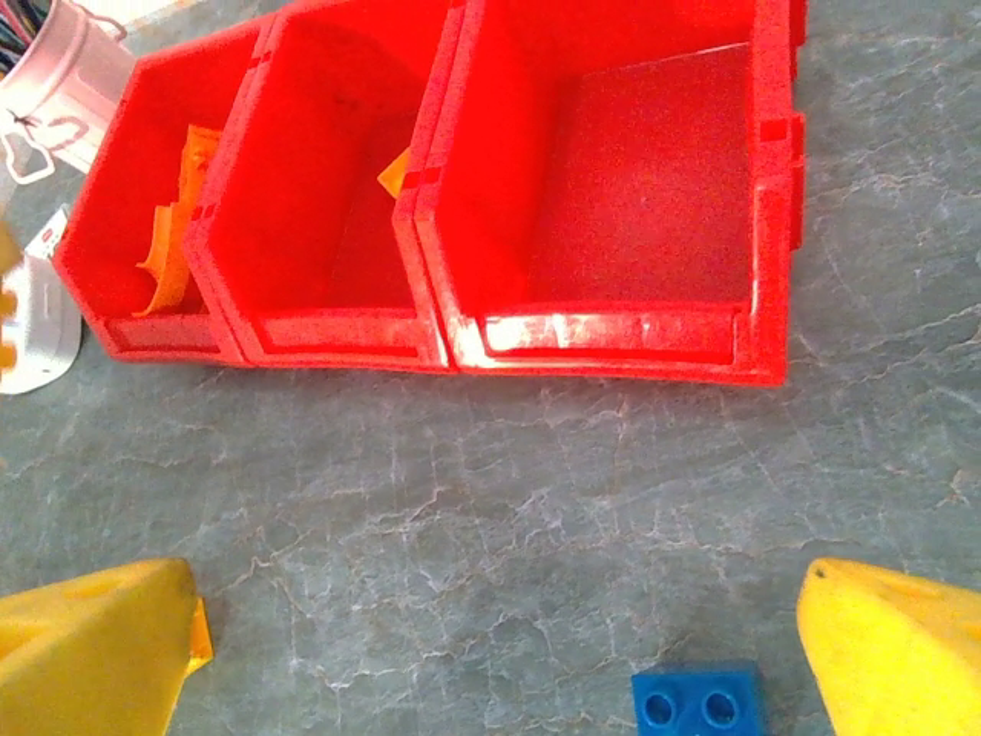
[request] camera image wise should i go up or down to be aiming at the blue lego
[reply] down
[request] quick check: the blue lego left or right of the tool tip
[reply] right
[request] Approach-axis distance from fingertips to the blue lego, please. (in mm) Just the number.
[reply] 35
